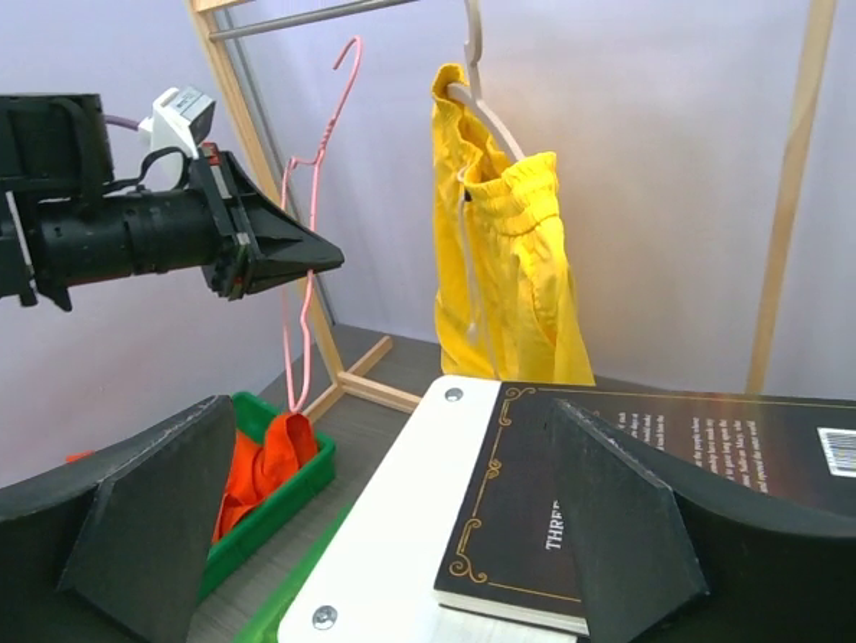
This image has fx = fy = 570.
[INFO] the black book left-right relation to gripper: Right.
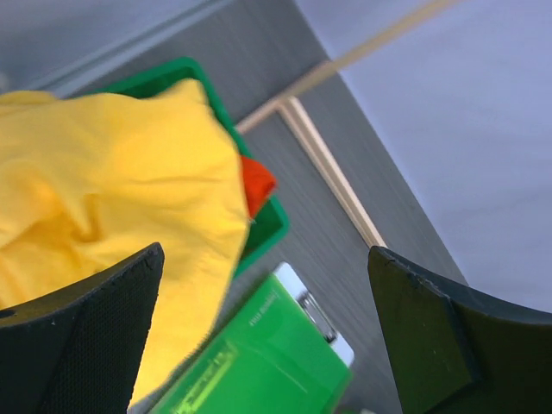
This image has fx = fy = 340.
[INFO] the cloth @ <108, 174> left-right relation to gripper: Left.
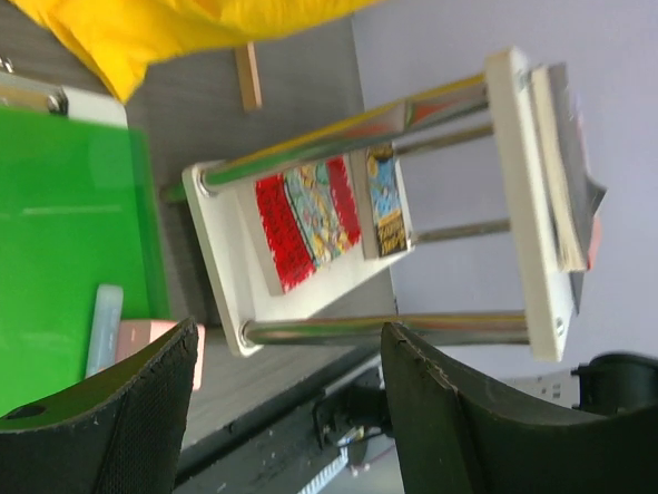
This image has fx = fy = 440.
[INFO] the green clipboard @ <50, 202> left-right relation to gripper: Left.
